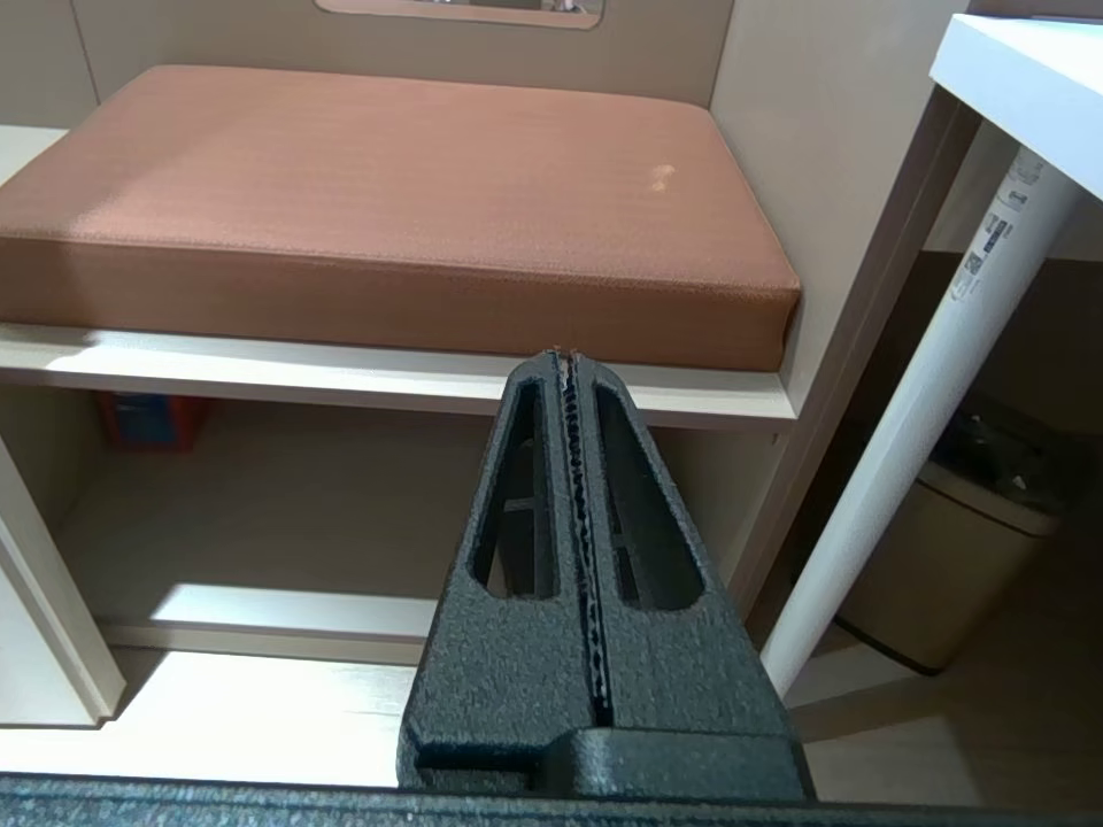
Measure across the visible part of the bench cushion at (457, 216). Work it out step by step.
Real size ≈ 66.7 cm
Edges: (2, 187), (775, 237)
Apparent size = √((775 - 2)² + (237 - 187)²) = 775 px
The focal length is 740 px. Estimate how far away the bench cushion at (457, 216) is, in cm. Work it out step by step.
Depth = focal length × real size / apparent size = 740 × 66.7 / 775 = 63.7 cm
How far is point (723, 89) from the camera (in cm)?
87.1
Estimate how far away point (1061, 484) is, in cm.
75.4
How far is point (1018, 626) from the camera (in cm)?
96.8
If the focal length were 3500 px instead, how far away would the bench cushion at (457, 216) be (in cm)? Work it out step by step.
Depth = focal length × real size / apparent size = 3500 × 66.7 / 775 = 301.2 cm
